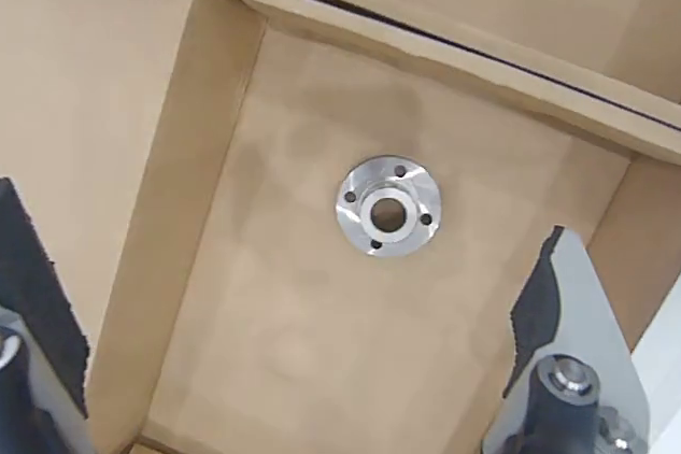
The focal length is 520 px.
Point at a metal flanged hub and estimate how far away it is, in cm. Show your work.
Location: (387, 203)
Edge pixels: (335, 206), (440, 206)
Size in the image = 440 - 335 = 105 px
Actual size ≈ 5.7 cm
Distance = focal length × actual size / size in the image = 520 × 5.7 / 105 = 28.2 cm
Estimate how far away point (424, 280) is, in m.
0.290
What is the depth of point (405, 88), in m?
0.268
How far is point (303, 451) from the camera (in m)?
0.329
